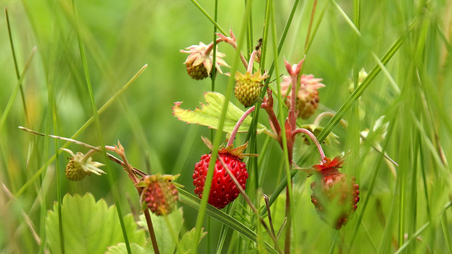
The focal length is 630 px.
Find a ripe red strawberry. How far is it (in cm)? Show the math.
Position in the image: (334, 193)
Endpoints: (328, 158), (340, 228)
Apparent size = √((340 − 328)² + (228 − 158)²) = 71 px
Actual size ≈ 1.5 cm
Depth = focal length × actual size ÷ apparent size = 630 × 1.5 ÷ 71 = 13.3 cm
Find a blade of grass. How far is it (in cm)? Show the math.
Position in the image: (340, 114)
Endpoints: (261, 213), (412, 24)
Apparent size = √((412 − 261)² + (213 − 24)²) = 242 px
Actual size ≈ 5.2 cm
Depth = focal length × actual size ÷ apparent size = 630 × 5.2 ÷ 242 = 13.5 cm
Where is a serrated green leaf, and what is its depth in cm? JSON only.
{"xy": [91, 249], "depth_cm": 15.9}
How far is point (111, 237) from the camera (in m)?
0.160
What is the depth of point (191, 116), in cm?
14.4
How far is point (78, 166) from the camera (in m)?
0.132
